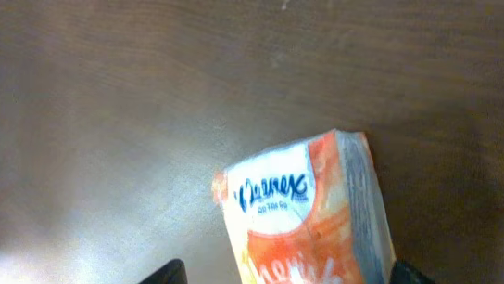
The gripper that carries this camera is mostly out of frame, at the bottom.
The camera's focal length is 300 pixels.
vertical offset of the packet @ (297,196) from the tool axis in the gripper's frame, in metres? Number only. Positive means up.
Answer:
0.027
